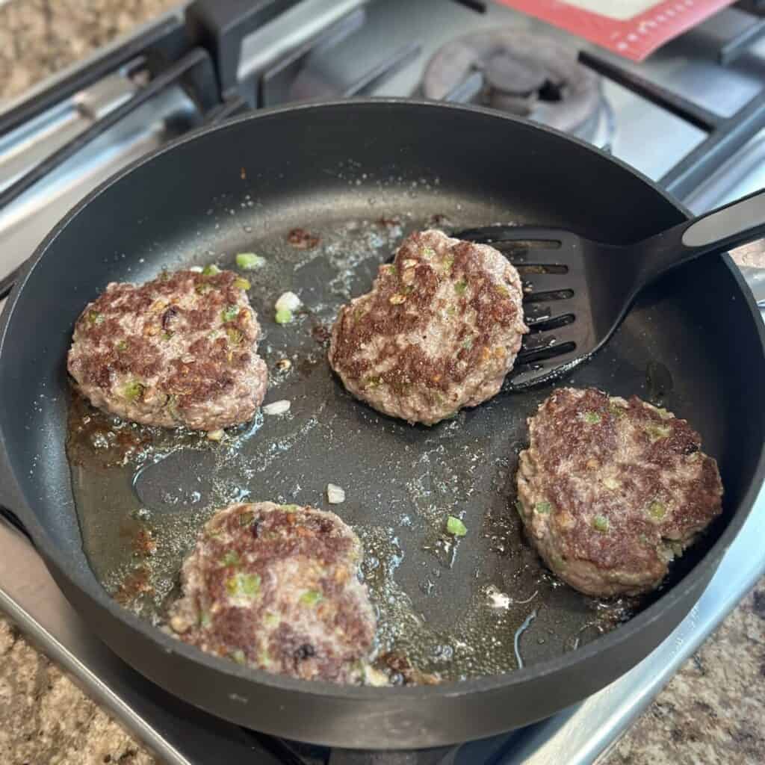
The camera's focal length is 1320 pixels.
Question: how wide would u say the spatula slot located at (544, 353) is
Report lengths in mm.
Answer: 6

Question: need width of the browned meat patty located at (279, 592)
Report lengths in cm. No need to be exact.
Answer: 8

